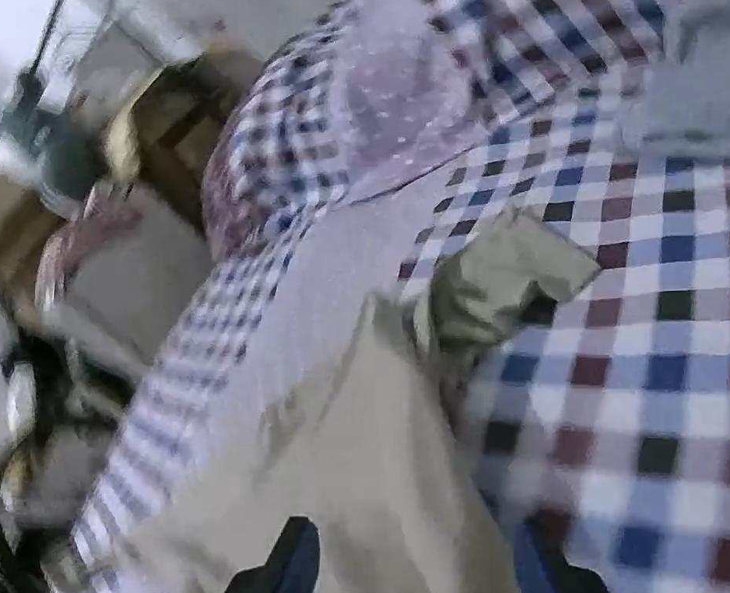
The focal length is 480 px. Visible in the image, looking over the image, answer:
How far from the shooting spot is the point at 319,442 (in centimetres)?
37.3

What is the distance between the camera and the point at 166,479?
529mm

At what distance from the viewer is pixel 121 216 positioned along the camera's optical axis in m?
1.133

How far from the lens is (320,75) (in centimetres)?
71.1

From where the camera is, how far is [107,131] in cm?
127.0

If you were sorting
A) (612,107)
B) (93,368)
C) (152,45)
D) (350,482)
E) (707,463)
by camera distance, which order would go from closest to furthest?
(707,463), (350,482), (612,107), (152,45), (93,368)

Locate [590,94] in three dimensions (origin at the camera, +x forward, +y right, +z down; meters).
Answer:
(0.448, 0.230, -0.232)

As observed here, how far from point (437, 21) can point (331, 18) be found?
43.3 centimetres

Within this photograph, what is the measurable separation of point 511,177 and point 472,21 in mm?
205

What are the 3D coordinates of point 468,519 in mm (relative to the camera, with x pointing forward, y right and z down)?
(213, 50, 108)

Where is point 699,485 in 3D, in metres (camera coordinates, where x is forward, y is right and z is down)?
(0.171, 0.156, 0.081)

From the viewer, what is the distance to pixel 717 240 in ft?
0.822

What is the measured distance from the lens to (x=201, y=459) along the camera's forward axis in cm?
50.2

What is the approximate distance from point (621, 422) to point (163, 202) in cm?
128.0

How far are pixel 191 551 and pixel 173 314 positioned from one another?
917mm

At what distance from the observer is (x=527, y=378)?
0.945 ft

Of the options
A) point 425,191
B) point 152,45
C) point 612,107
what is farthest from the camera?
point 152,45

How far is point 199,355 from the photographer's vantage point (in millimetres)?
700

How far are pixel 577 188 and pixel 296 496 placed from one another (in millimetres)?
341

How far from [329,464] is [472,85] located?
0.449 m

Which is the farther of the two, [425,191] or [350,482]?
[425,191]

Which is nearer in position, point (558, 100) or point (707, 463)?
point (707, 463)

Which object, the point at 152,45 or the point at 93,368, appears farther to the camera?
the point at 93,368
